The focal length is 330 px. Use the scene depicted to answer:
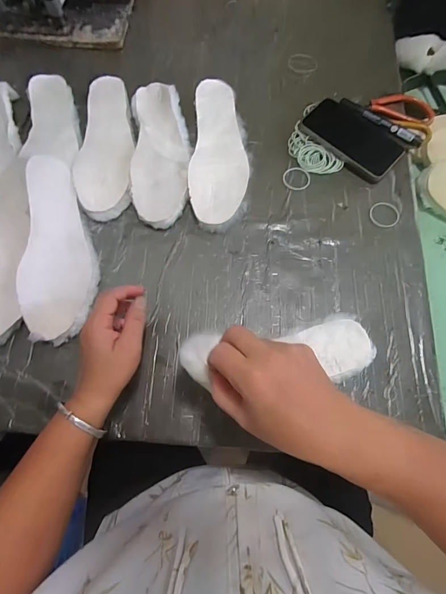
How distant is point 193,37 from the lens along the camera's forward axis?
0.615 metres

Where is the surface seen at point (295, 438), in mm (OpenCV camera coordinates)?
(53, 103, 238)

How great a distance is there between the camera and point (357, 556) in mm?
234

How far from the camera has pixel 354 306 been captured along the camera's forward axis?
1.466 ft

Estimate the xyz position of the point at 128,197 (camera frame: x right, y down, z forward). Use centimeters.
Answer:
(-14.4, -15.1, 49.7)

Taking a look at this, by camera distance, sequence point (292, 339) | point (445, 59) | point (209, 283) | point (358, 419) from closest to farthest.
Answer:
point (358, 419)
point (292, 339)
point (209, 283)
point (445, 59)

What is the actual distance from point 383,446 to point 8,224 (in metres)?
0.546

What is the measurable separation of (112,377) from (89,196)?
0.294 m

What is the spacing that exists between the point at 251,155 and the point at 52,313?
1.240 feet

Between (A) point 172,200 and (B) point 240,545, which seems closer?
(B) point 240,545

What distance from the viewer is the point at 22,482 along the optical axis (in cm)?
30.1

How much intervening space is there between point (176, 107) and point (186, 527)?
575 millimetres

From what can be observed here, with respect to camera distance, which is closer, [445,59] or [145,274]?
[145,274]

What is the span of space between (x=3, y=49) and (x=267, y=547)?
0.869m

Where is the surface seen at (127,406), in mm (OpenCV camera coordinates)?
(-120, 139, 413)

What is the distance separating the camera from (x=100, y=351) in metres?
0.332

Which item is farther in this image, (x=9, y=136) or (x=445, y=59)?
(x=445, y=59)

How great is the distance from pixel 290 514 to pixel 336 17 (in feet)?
2.622

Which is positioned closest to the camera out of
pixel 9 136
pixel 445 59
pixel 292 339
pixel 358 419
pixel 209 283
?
pixel 358 419

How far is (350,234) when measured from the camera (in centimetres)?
48.2

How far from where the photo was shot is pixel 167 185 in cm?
50.1

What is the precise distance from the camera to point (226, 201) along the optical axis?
49.0 centimetres

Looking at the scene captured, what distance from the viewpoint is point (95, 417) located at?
32.8 cm
